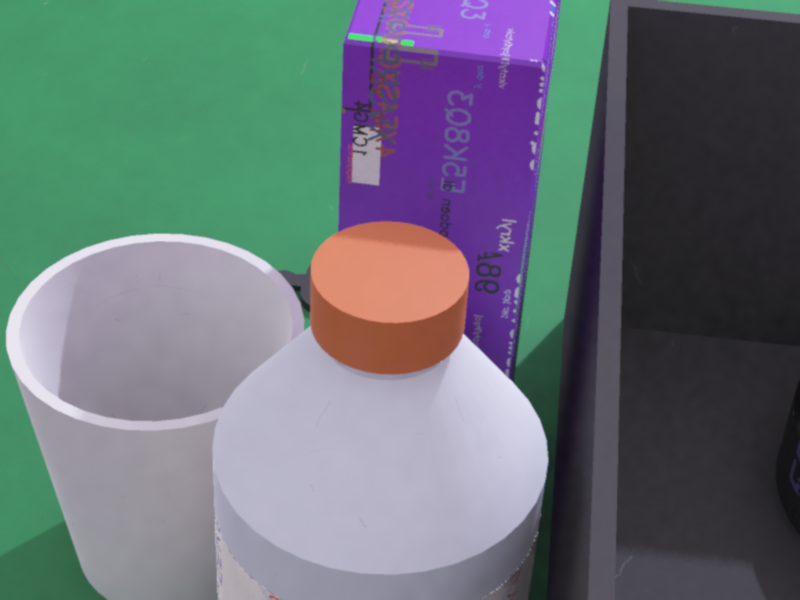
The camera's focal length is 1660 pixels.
dist the cup near <143, 364> to the bottle near <379, 442>? -> 15.3 cm.
Along the viewing direction, how far away is the bottle near <379, 442>? -> 31.5 cm.
distance from camera to the cup near <143, 364>? -> 45.3 cm.
How far away from the viewer does the point at <3, 303> sit? -> 53.4 cm.
Along the viewing direction, how far away is the point at <297, 27>? -> 66.9 cm.
If I'm looking through this camera, how far away is the point at <756, 114>? -> 47.7 cm.
